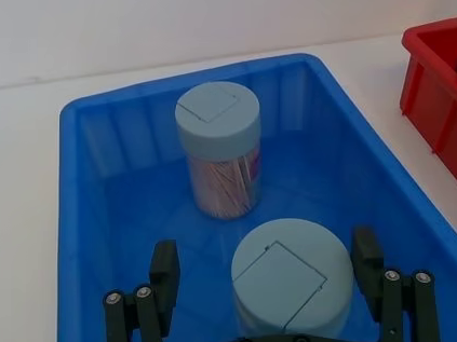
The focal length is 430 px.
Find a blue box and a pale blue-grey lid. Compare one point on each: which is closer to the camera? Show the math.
Blue box: pixel (330, 173), depth ≈ 28.9 cm
Pale blue-grey lid: pixel (217, 113), depth ≈ 23.0 cm
Comparison: 23.0 < 28.9
Closer: pale blue-grey lid
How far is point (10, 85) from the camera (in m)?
0.376
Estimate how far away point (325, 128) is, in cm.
28.2
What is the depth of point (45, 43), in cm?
35.8
